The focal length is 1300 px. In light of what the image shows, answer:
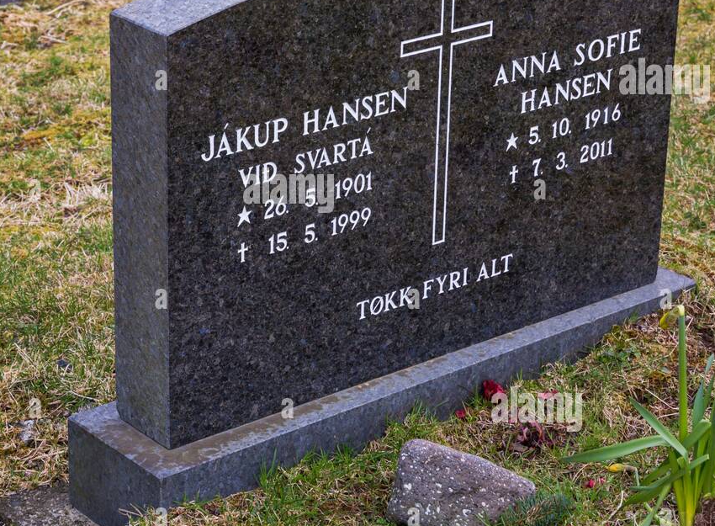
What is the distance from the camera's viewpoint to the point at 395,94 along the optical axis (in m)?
4.21

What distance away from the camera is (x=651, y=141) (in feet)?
16.9

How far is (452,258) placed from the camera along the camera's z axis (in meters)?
4.61

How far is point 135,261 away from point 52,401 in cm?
117

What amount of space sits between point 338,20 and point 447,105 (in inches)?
24.0

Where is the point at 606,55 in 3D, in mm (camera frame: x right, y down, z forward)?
(923, -770, 4846)

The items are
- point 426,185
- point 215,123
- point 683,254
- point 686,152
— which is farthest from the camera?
point 686,152

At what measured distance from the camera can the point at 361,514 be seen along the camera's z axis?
4.05 m

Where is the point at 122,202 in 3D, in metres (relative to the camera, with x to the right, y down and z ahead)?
(-0.71, -0.18, 3.87)

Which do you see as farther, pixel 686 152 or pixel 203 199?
pixel 686 152

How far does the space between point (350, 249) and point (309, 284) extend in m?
0.20

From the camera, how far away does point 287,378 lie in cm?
423

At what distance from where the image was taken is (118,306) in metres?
4.01

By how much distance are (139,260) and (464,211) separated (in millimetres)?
1273

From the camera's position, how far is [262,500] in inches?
160

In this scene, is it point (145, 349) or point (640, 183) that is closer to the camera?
point (145, 349)

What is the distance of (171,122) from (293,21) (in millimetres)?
512

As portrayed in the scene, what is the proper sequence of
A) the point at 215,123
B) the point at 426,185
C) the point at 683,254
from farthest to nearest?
the point at 683,254 → the point at 426,185 → the point at 215,123

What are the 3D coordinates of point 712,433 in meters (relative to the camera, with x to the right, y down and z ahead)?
(0.96, 0.46, 3.59)

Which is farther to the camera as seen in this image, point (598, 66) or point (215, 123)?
point (598, 66)

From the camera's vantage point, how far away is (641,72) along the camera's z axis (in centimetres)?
499

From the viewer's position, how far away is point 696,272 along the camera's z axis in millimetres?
5587

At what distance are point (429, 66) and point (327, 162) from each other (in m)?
0.50
